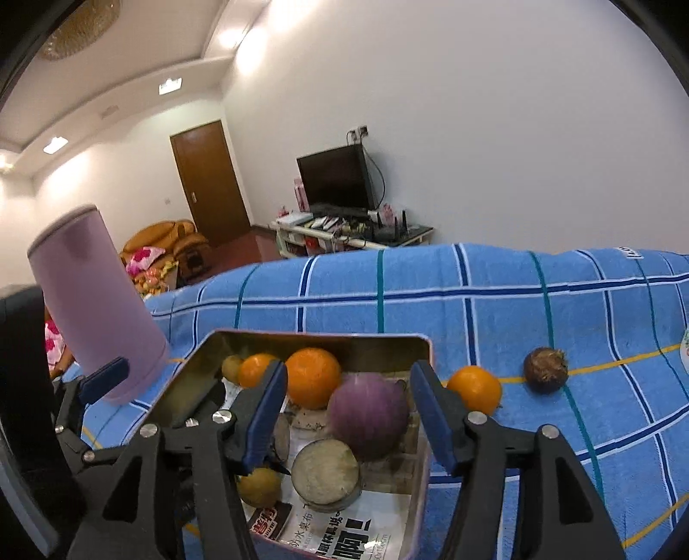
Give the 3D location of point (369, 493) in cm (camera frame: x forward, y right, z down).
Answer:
(12.8, 1.3, 11.9)

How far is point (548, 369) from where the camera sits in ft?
0.488

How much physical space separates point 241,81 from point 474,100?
3060 mm

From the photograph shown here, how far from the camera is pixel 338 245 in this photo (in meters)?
1.699

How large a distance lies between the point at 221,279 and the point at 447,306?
268 mm

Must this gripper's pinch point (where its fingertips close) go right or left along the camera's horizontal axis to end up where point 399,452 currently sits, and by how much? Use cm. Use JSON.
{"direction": "right", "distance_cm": 3.3}

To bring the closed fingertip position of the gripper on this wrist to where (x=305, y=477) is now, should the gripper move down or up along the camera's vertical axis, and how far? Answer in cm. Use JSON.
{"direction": "down", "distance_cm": 5.6}

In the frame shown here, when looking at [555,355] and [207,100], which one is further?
[207,100]

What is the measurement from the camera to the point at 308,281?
0.269m

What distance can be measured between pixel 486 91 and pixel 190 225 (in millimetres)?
3655

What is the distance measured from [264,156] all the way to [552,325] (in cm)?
332.2

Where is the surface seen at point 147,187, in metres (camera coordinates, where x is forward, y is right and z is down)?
(2.906, -3.023, -1.665)

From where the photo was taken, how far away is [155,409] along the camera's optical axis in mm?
154

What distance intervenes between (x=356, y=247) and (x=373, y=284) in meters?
1.283

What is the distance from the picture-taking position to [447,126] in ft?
3.432

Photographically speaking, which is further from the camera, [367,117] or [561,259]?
[367,117]

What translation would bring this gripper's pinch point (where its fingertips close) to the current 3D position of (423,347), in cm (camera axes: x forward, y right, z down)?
(4.8, 5.2, -0.2)

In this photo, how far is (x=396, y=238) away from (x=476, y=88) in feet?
2.923

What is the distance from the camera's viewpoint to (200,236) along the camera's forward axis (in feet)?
9.667

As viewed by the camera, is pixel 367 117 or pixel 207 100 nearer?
pixel 367 117

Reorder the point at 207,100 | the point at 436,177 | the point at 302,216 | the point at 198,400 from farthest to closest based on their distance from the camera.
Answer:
the point at 207,100 > the point at 302,216 > the point at 436,177 > the point at 198,400

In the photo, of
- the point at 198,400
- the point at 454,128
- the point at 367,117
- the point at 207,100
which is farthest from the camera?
the point at 207,100

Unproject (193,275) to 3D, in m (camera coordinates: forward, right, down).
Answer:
(2.807, -1.864, -0.262)

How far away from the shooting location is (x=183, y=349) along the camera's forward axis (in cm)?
29.3

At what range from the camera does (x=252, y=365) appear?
20.0 cm

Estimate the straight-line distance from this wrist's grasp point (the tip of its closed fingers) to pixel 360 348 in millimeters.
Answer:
68

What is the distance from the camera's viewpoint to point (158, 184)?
3.006 meters
